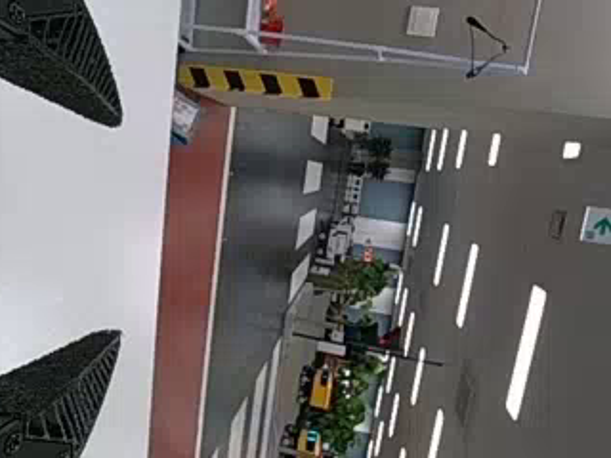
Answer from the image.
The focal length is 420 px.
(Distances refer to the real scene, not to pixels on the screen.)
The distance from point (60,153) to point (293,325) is 676 cm.
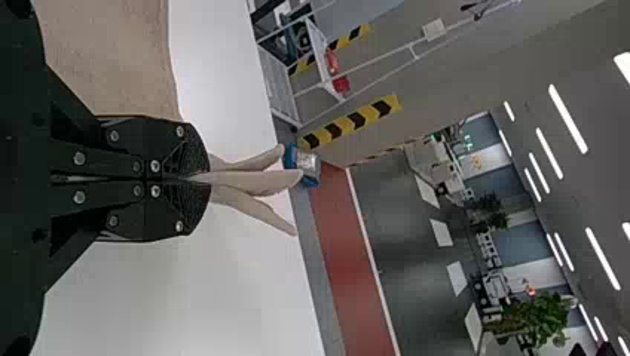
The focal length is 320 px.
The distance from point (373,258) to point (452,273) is 390 cm.
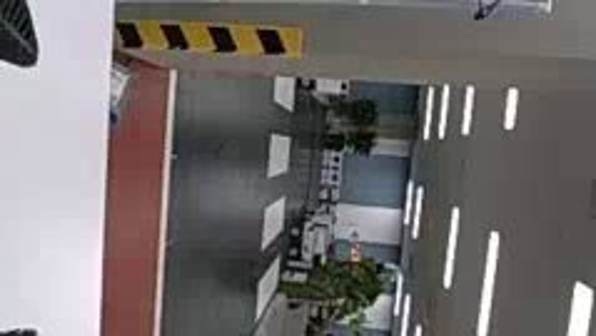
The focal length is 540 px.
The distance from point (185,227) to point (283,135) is 412 cm.
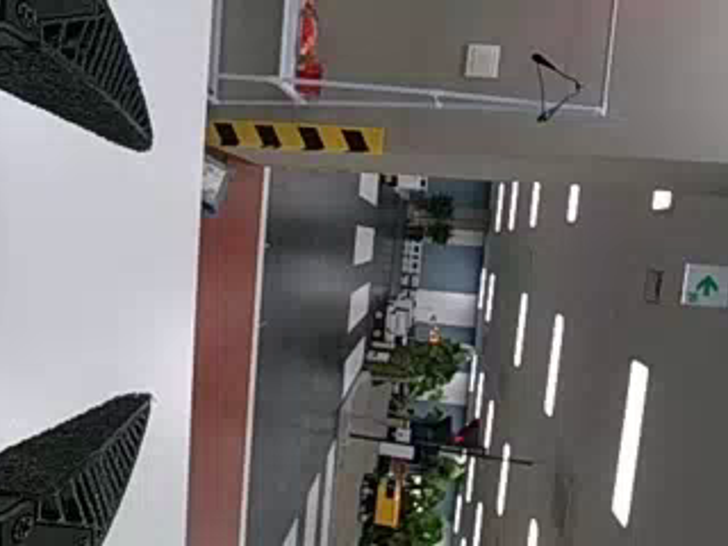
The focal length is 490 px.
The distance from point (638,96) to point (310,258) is 302 cm.
